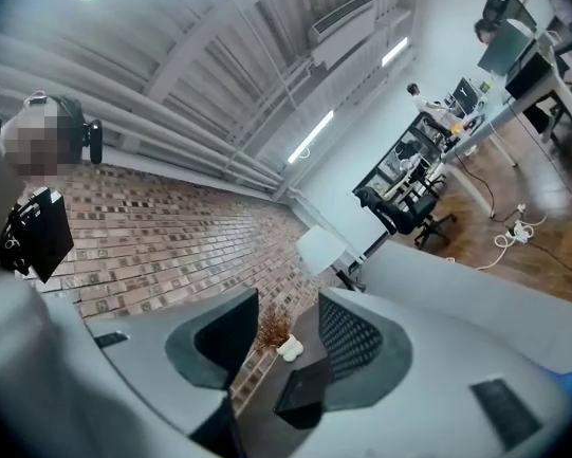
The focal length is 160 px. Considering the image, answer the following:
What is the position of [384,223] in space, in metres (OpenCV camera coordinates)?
(1.210, -0.044, 1.782)

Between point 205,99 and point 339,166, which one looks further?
point 339,166

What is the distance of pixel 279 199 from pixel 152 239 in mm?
3230

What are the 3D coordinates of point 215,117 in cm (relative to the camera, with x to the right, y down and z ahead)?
(-92.2, -140.4, 165.4)

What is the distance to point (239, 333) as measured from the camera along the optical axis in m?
0.090

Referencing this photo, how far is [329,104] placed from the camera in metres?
2.435

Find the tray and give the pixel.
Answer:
(301, 388)

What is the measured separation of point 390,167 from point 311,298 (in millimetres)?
3671

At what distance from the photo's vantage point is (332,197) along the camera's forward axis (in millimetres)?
3633

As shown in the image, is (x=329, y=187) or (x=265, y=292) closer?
(x=265, y=292)

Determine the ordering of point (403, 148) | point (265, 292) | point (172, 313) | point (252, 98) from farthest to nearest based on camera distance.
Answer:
point (403, 148), point (252, 98), point (265, 292), point (172, 313)

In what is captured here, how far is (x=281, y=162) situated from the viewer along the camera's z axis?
127.33 inches

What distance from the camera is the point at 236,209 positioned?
6.235 feet

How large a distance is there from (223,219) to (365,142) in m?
3.608

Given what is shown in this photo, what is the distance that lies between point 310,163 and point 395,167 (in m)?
2.214

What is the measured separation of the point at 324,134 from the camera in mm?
3038

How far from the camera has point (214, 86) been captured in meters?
1.288

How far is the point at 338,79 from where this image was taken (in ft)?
6.450
